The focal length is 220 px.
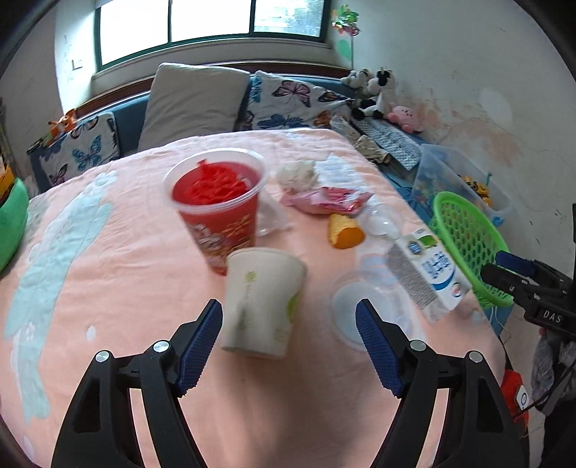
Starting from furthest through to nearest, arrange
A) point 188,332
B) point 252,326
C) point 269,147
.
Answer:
point 269,147 → point 252,326 → point 188,332

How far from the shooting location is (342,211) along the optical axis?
281mm

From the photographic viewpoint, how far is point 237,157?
19.7cm

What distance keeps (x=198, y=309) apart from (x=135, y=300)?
0.268 ft

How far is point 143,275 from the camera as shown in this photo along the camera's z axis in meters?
0.22

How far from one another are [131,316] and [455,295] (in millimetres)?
358

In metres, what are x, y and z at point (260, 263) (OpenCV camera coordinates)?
(-0.021, 0.015, 0.177)

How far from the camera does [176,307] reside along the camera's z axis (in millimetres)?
204

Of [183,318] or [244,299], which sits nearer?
[244,299]

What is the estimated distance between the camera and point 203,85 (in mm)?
804

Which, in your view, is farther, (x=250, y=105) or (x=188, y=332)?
(x=250, y=105)

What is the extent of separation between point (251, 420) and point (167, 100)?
46.77 inches

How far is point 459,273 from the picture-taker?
0.21m

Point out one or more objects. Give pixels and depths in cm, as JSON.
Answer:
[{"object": "peach-pink blanket", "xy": [107, 288], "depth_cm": 20.5}]

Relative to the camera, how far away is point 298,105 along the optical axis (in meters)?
0.99

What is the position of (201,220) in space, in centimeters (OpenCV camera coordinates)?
(-6.4, -1.8, 15.6)

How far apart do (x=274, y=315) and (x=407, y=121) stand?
1.24 metres

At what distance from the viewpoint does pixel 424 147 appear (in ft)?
2.37
